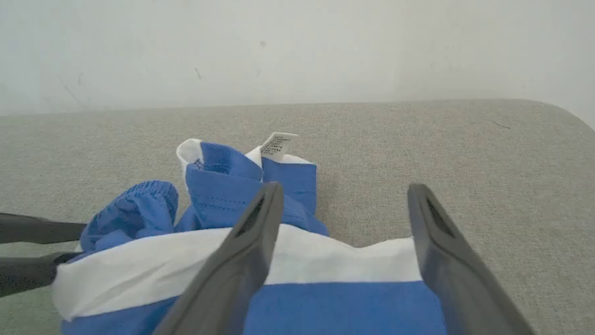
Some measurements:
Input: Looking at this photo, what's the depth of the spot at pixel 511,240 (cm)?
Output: The camera is 22.9 cm from the spot at pixel 511,240.
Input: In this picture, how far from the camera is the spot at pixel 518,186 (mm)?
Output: Roughly 271 mm.
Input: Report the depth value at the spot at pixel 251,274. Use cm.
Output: Maybe 8.5 cm.
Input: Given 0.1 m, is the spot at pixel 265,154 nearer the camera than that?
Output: No.
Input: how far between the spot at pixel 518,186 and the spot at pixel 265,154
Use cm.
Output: approx 22.5 cm
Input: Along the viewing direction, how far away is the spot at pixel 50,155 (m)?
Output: Around 0.397 m.
